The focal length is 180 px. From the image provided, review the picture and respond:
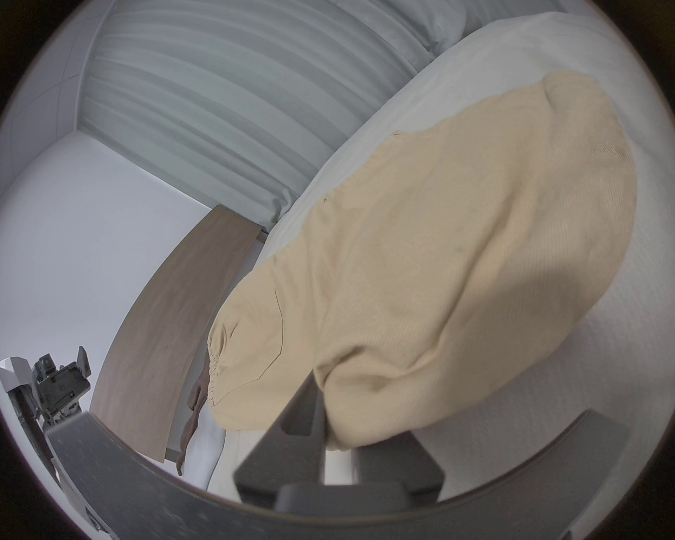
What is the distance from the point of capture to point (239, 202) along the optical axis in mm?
1126

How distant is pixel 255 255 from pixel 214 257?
0.276m

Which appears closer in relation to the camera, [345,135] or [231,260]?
[345,135]

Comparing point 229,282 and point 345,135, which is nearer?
point 345,135

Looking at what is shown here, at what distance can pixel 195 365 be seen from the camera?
0.648 metres

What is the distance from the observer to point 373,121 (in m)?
0.558

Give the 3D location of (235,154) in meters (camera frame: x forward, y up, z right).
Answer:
(0.922, 0.718, -0.632)

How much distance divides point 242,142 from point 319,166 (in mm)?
500

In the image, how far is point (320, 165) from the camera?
38.25 inches

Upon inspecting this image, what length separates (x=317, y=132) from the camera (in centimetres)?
84.3

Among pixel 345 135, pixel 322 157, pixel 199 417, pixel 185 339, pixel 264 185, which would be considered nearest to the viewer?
pixel 199 417

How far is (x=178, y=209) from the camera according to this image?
987 mm

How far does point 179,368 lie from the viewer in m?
0.594

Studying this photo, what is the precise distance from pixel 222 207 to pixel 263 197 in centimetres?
35.6

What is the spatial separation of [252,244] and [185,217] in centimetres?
53.3

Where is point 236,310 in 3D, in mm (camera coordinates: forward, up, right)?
(266, -64, -160)

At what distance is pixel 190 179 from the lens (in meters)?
0.968

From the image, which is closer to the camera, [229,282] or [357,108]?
[357,108]

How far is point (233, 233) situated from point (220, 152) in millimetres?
538

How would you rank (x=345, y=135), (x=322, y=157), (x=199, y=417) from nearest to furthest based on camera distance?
(x=199, y=417) → (x=345, y=135) → (x=322, y=157)

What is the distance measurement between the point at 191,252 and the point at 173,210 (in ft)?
1.400

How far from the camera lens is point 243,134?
84.3 centimetres

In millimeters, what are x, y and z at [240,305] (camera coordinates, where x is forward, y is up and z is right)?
(267, -55, -153)
